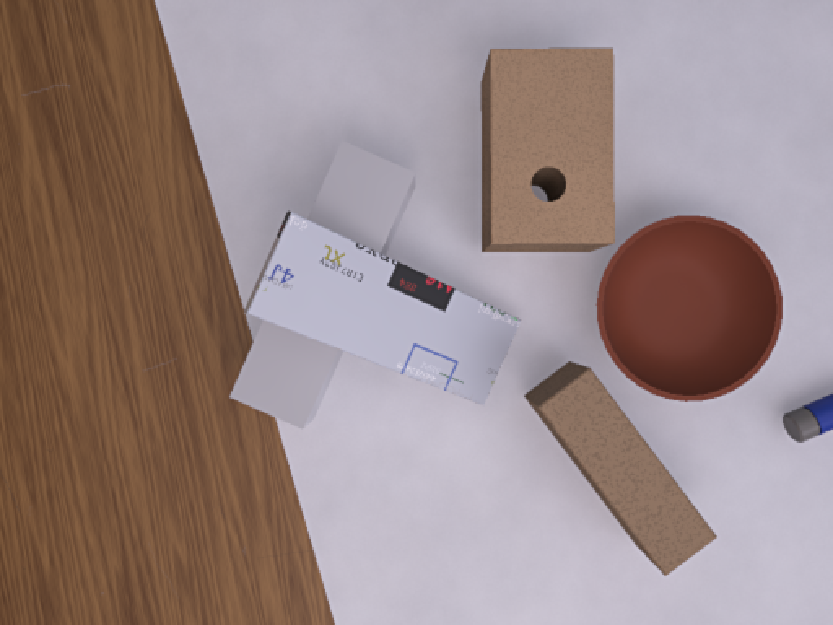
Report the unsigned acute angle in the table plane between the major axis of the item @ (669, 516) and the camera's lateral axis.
53°
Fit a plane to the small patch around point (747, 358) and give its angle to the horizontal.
62°
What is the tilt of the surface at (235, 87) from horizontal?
0°
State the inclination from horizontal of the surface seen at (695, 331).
0°
